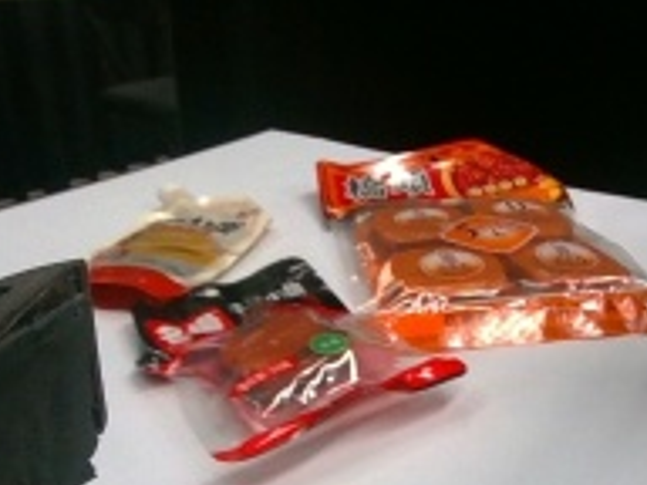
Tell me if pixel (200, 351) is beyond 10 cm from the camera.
yes
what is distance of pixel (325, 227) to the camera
51.9 cm
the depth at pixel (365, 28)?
141.2 cm
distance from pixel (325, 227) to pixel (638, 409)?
26.4 cm
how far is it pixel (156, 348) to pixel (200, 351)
2.3 cm
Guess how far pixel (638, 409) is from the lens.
31.2 cm
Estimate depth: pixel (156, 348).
35.1 cm
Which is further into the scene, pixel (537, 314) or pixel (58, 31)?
pixel (58, 31)
